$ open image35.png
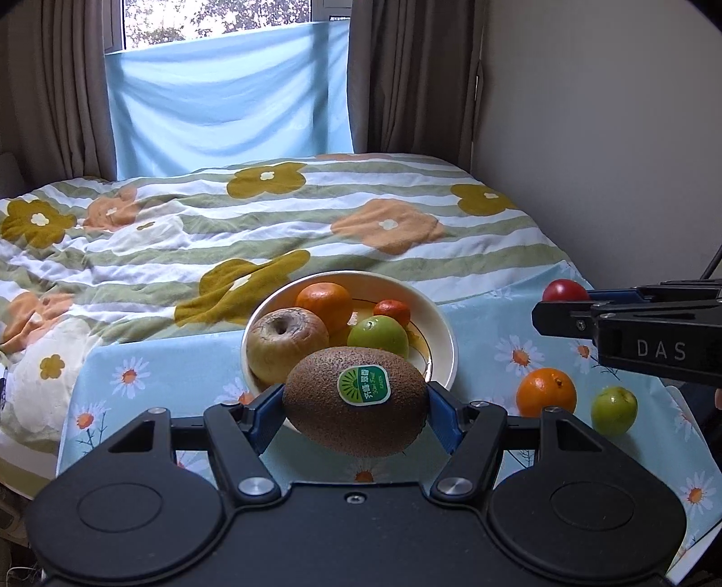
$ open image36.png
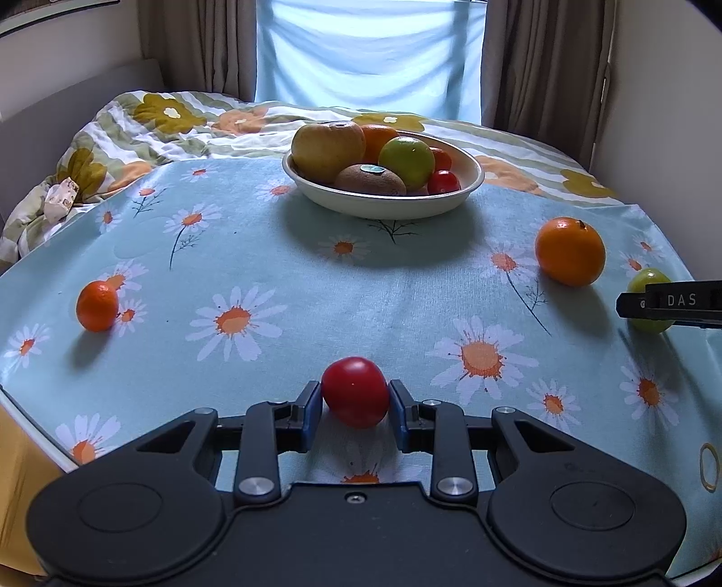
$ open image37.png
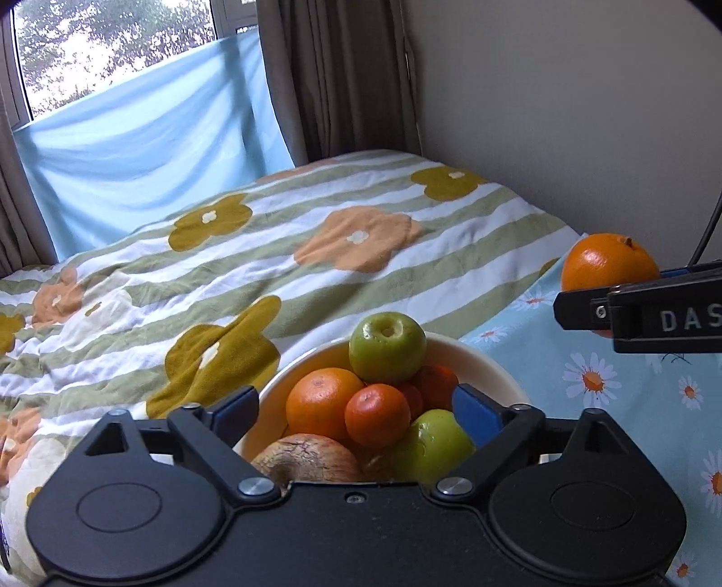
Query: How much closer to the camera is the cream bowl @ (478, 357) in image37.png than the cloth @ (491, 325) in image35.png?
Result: 5.6in
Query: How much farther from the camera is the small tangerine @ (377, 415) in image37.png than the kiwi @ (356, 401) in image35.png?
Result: 2.2in
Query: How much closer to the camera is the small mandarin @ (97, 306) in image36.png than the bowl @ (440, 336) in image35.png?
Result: 5.7in
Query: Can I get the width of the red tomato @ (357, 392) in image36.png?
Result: ~1.1in
